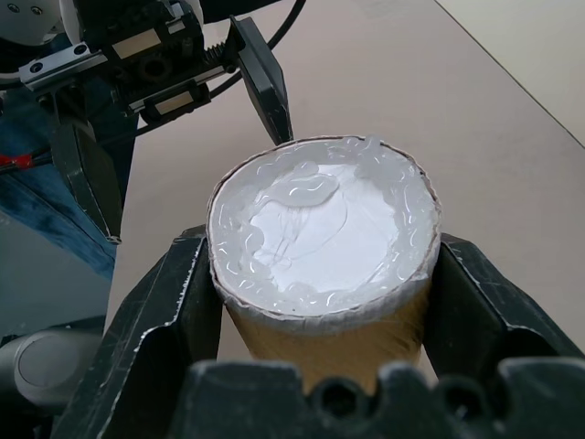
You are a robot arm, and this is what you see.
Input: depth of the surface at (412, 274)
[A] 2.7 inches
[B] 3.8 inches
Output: A
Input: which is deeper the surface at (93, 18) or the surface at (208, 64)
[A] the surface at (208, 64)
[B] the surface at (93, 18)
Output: A
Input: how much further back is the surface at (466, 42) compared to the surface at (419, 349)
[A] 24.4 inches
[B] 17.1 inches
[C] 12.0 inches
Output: C
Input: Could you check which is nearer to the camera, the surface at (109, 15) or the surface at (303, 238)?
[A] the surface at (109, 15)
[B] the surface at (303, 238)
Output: B
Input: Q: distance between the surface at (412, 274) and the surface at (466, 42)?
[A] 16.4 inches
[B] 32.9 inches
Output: A
